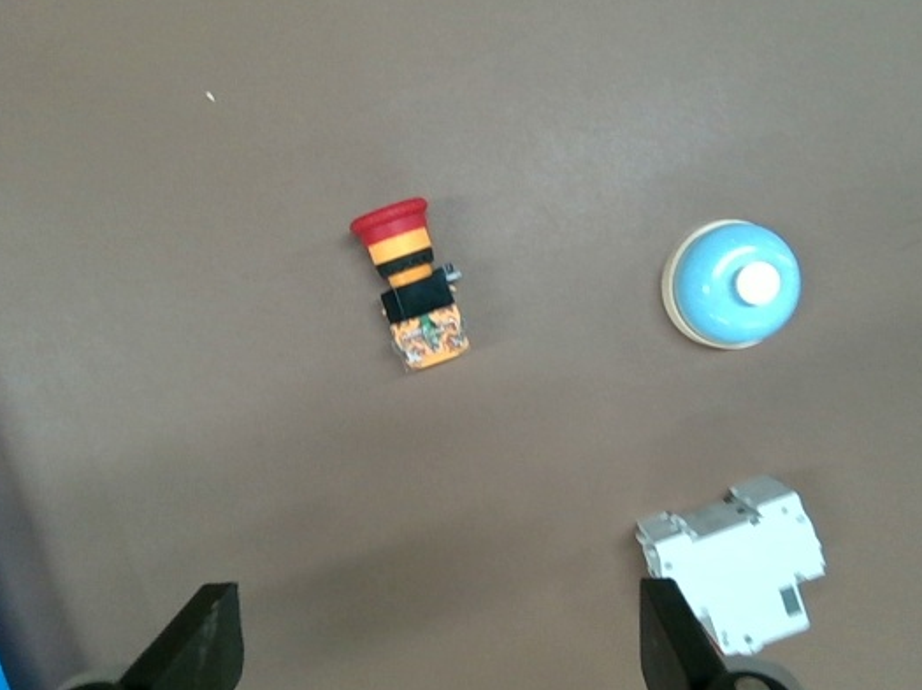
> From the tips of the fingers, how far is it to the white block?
about 21.0 centimetres
